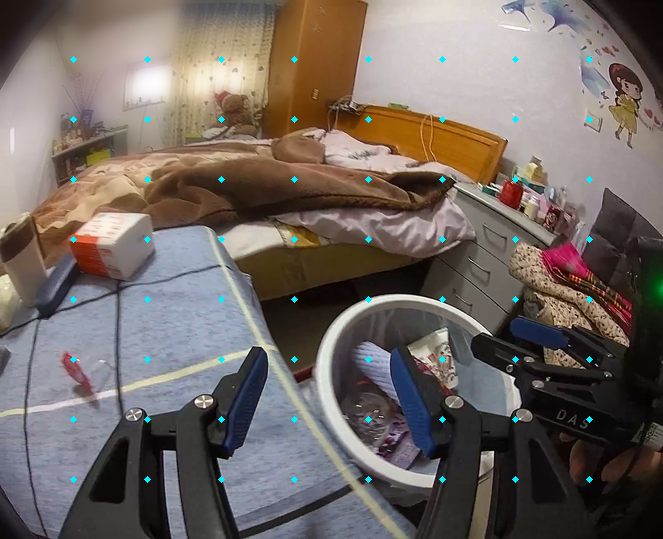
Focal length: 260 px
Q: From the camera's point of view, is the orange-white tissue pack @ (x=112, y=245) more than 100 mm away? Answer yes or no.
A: yes
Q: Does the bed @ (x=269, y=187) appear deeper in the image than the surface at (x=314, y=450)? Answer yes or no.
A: yes
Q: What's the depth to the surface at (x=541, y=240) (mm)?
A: The surface at (x=541, y=240) sits about 545 mm away.
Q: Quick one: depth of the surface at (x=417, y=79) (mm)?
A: The camera is 1165 mm from the surface at (x=417, y=79).
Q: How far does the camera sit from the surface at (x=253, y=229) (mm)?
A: Depth: 645 mm.
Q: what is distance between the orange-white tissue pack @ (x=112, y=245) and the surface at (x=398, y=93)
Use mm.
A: 1843 mm
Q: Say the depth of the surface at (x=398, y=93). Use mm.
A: Somewhere near 1335 mm.
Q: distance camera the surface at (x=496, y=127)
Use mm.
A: Maybe 891 mm.
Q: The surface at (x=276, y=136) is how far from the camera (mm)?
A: It's roughly 1921 mm from the lens.
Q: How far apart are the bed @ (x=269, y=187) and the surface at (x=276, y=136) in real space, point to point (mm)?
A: The distance is about 1692 mm.
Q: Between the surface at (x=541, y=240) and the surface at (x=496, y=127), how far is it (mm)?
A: Around 783 mm.
